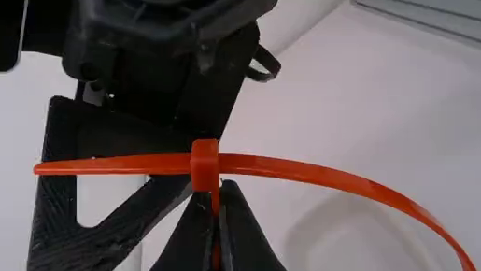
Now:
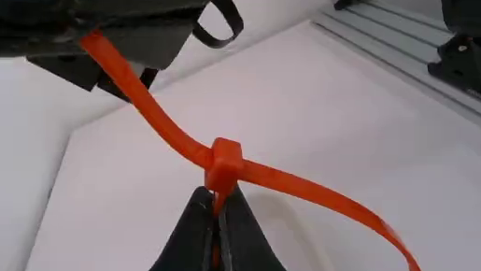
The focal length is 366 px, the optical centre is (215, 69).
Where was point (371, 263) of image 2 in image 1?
[477, 247]
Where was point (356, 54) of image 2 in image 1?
[407, 26]
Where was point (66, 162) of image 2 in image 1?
hidden
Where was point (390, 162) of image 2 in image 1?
[472, 135]
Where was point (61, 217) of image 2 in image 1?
[159, 247]
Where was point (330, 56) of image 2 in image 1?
[379, 34]
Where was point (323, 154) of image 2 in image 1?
[398, 140]
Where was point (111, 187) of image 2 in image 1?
hidden
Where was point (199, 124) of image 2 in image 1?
[265, 132]
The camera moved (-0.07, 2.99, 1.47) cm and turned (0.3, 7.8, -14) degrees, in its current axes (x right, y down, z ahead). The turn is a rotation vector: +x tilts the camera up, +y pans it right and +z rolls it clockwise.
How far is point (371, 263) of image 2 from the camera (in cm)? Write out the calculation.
Same point in image 1: (477, 247)
Lens distortion: small
With the camera's turn undone = (477, 247) rotated by (-0.3, -7.8, 14) degrees = (363, 284)
Disparity in y = 284 - 263 = 21 px
Pixels from centre = 284 - 69 = 215 px
Depth = (focal length * move down - pixels from centre * move ahead) / disparity = (366 * 2.99 - 215 * 1.47) / 21 = (1094.34 - 316.05) / 21 = 778.29 / 21 = 37.1 cm
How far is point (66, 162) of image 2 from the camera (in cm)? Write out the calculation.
Same point in image 1: hidden, so can't triangulate
Estimated depth: about 82.7 cm
